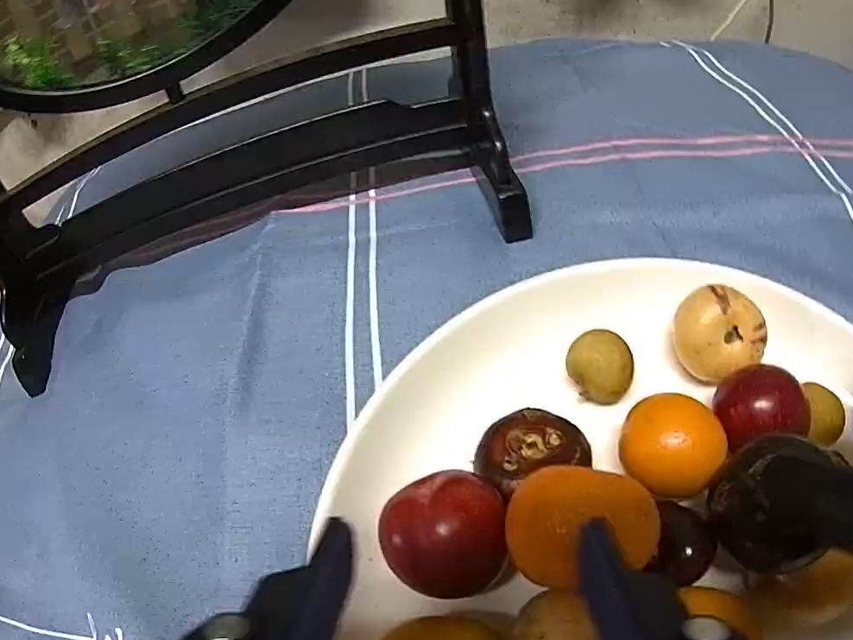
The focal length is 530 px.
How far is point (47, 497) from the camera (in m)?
0.220
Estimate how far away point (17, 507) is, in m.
0.218
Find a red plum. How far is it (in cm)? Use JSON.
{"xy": [441, 531], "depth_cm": 15.0}
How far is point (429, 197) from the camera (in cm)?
31.7
